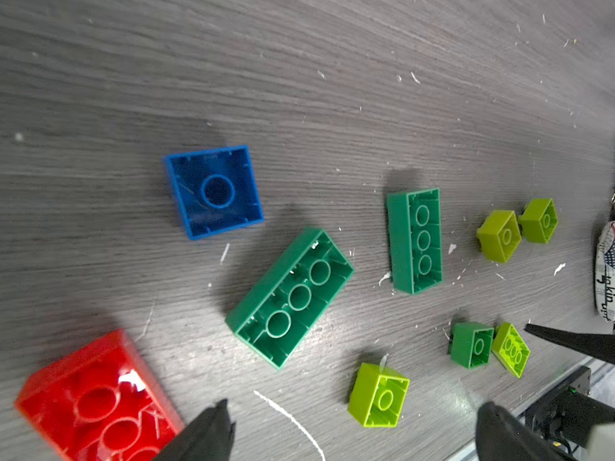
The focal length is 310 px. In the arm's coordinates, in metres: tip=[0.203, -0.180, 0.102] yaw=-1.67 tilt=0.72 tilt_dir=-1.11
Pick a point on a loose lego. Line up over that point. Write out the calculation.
Loose lego: pixel (290, 296)
Where the gripper would land: (265, 350)
Offset right in the image ≈ 0.017 m
Offset up in the image ≈ 0.022 m
Image right, in the arm's axes = (cos(yaw), sin(yaw)) = (cos(-1.67), sin(-1.67)) = (-0.099, -0.995)
Image up, in the arm's axes = (-sin(yaw), cos(yaw)) = (0.995, -0.099)
Move = offset right * image right + offset up * image up = 0.017 * (-0.099, -0.995) + 0.022 * (0.995, -0.099) = (0.020, -0.019) m
Goal = tip + move = (0.203, -0.180) + (0.020, -0.019) = (0.223, -0.199) m
Length of the move = sqrt(0.020^2 + (-0.019)^2) = 0.028 m
Lined up to begin with (within 0.02 m)? 0.028 >= 0.02, so no
